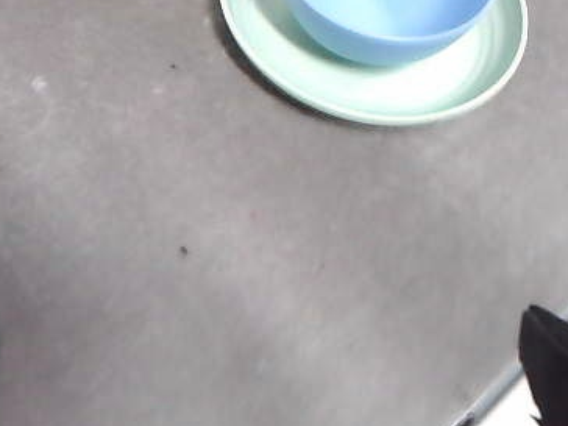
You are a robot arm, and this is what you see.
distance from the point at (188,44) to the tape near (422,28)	not in view
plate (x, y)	(439,88)
